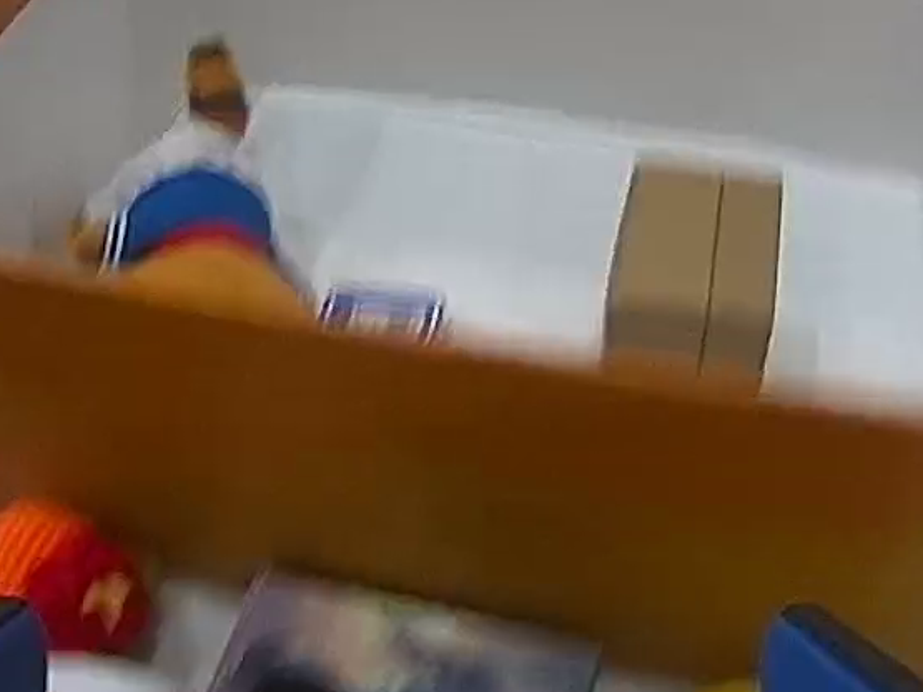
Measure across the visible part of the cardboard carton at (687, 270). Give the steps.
Physical size ≈ 4.3 cm
Edge pixels: (612, 261), (777, 282)
Apparent size = sqrt((777 - 612)^2 + (282 - 261)^2) = 166 px
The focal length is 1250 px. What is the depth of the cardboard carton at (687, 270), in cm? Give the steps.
Depth = focal length * physical size / apparent size = 1250 * 4.3 / 166 = 32.4 cm
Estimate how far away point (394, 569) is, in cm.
28.6
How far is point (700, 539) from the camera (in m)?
0.246
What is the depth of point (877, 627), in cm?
25.4
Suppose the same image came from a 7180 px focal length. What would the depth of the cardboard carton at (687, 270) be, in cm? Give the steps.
Depth = focal length * physical size / apparent size = 7180 * 4.3 / 166 = 186.0 cm
